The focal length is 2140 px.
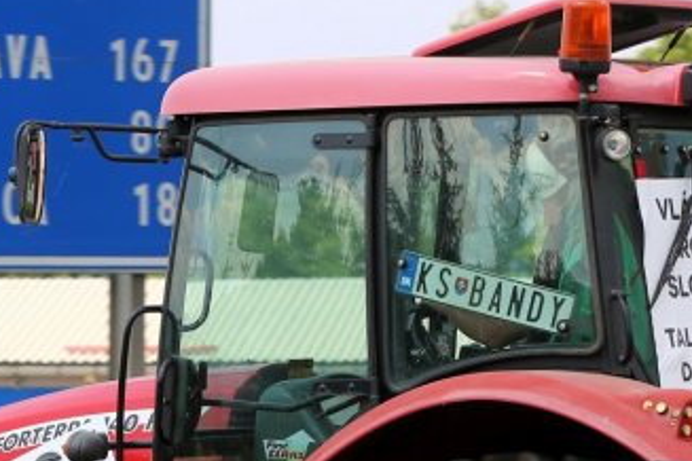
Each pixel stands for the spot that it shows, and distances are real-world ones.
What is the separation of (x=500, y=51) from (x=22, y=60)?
12.9 feet

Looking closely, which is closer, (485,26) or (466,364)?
(466,364)

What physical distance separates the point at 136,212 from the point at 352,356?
4519 millimetres

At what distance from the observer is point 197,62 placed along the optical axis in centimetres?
968

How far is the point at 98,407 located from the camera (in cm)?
606

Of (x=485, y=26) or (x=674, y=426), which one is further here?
(x=485, y=26)

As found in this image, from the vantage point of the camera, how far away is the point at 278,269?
5.24 metres

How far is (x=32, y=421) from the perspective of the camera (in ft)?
20.0

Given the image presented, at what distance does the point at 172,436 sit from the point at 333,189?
78cm

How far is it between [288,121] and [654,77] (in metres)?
0.89

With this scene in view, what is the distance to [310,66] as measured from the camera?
17.0 ft

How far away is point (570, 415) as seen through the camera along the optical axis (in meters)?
4.30

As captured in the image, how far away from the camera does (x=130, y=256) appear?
9.47m

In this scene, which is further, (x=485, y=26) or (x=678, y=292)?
(x=485, y=26)

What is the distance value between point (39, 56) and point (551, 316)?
5.03 metres

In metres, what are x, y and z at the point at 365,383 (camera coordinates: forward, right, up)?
(5.05, 0.05, -0.36)

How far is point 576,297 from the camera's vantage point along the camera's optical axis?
479 centimetres

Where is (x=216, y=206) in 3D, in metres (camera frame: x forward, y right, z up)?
(5.33, -0.32, 0.06)

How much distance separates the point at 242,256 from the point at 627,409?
130cm

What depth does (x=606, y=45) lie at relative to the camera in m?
4.75

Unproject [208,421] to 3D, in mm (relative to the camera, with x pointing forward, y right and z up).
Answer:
(5348, -345, -481)
